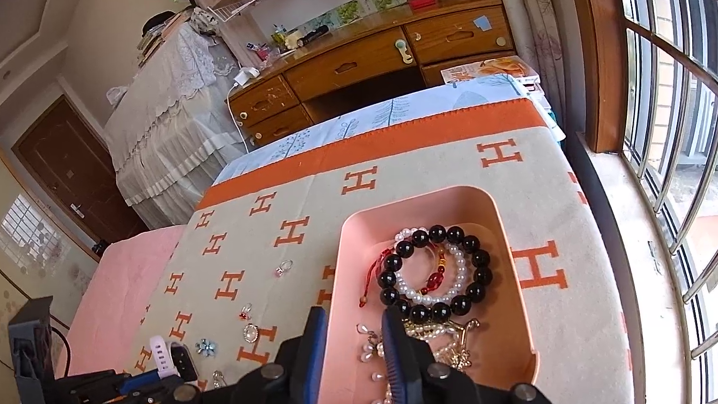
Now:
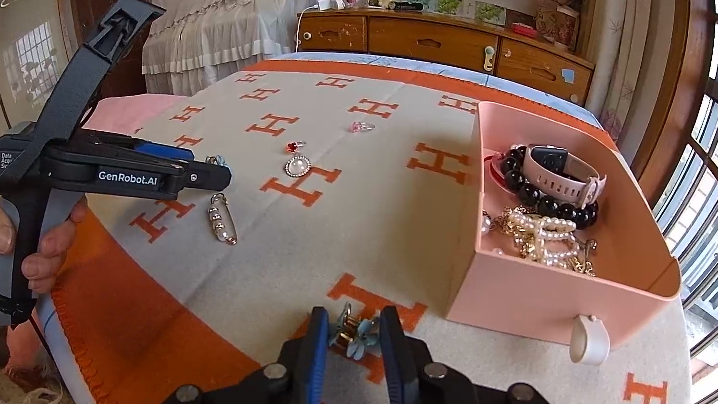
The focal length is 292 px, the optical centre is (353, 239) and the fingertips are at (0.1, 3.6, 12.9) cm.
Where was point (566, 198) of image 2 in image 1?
[431, 302]
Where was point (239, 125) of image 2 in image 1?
[209, 293]
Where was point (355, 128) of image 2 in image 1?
[280, 272]
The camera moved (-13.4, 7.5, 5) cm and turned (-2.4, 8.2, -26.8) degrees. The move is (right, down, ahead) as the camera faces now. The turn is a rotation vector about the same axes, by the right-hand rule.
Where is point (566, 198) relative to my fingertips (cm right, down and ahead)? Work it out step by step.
Match in image 1: (431, 302)
Lens distortion: too large to triangulate
Depth by eye ≈ 15.0 cm
Right of the camera ≈ 13.7 cm
Down from the camera ≈ -2.6 cm
Offset = (right, down, depth) - fingertips = (13.7, -2.6, 15.0) - (0.1, 3.6, 12.9) = (13.6, -6.2, 2.1) cm
Between the fingers? no
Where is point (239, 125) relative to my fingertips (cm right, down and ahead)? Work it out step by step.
Match in image 1: (209, 293)
Lens distortion: too large to triangulate
Depth by eye ≈ 28.4 cm
Right of the camera ≈ -12.4 cm
Down from the camera ≈ -12.4 cm
Offset = (right, down, depth) - fingertips = (-12.4, -12.4, 28.4) - (0.1, 3.6, 12.9) = (-12.5, -16.0, 15.5) cm
Between the fingers? no
